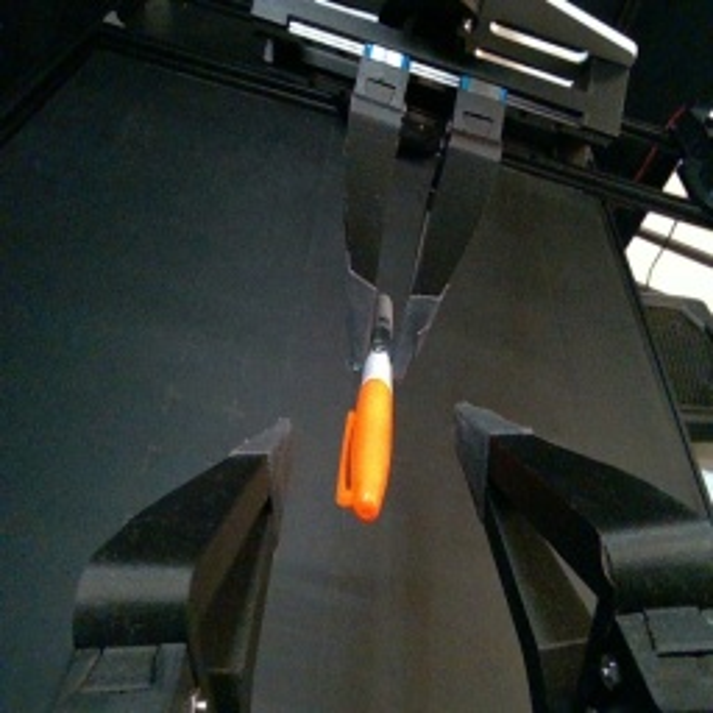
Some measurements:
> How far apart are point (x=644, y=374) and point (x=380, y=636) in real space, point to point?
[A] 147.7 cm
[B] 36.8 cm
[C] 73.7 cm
B
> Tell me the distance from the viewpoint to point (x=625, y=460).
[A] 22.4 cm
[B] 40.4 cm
B
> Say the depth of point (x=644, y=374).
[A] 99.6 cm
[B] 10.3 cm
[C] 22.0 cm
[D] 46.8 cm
D
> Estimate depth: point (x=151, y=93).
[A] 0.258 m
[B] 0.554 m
B
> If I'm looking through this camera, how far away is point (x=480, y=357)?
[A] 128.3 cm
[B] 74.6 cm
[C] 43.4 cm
C
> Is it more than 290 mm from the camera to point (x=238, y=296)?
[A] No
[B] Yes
B
